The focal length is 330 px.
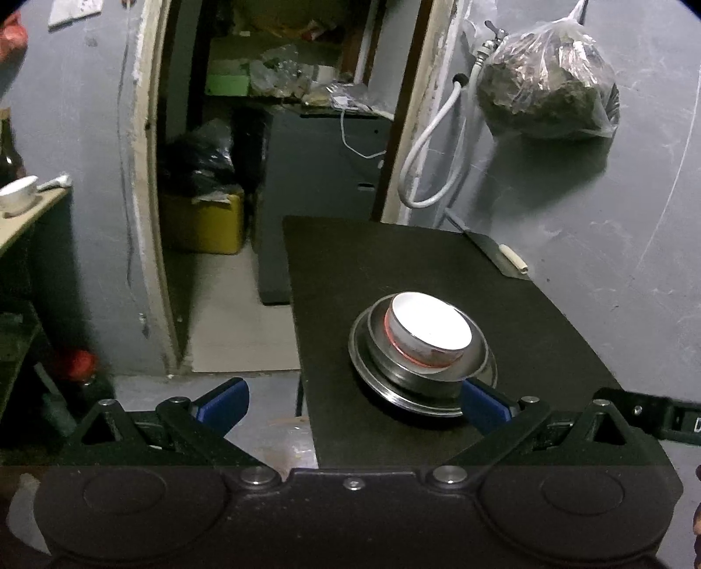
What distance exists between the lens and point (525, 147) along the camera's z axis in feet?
1.915

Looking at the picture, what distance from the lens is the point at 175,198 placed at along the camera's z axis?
55.82 inches

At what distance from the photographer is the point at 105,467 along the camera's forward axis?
4.8 cm

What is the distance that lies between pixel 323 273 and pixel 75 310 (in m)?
0.928

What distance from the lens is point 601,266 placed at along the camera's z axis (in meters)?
0.440

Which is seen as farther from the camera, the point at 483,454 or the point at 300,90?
the point at 300,90

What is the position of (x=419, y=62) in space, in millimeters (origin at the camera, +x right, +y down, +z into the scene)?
(168, -632, 690)

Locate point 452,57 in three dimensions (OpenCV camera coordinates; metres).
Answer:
(0.252, -0.635, 0.651)

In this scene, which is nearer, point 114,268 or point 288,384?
point 114,268

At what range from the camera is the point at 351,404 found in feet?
0.981

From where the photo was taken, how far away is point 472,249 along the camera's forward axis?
2.137ft

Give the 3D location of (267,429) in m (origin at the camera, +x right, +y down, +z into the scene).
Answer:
(-0.294, 0.427, 1.006)

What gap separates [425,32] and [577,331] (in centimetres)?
81.5

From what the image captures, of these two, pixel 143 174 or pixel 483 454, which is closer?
pixel 483 454

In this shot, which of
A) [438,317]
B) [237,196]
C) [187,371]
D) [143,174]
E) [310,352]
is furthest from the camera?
[237,196]

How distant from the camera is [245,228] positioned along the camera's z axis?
1799mm

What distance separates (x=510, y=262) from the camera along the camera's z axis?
2.077ft

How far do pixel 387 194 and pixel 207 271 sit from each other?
3.624 feet

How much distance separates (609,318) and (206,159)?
1.719 m

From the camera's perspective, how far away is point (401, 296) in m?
0.320

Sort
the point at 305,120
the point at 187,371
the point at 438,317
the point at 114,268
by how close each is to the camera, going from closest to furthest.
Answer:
1. the point at 438,317
2. the point at 114,268
3. the point at 305,120
4. the point at 187,371

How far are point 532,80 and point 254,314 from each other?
1.347 metres

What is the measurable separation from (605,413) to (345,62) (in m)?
2.044
